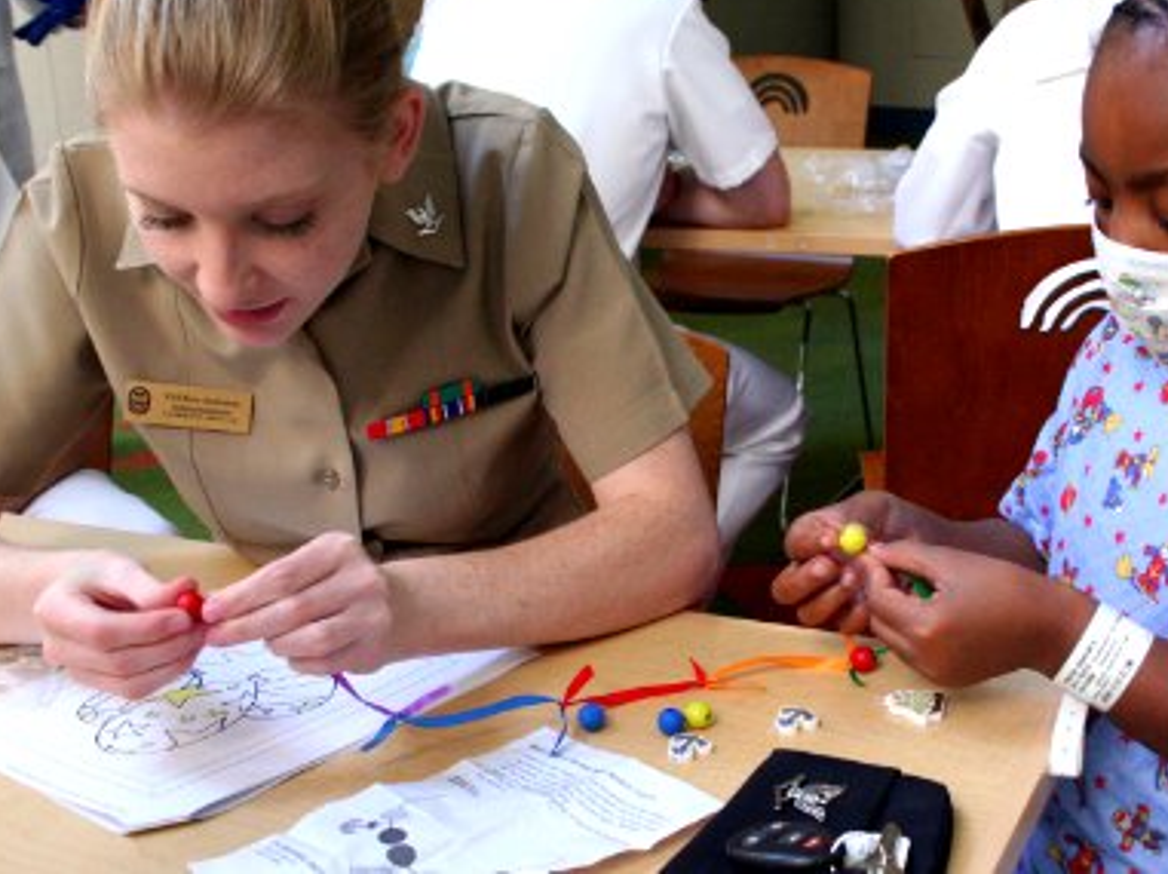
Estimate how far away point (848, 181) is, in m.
3.463
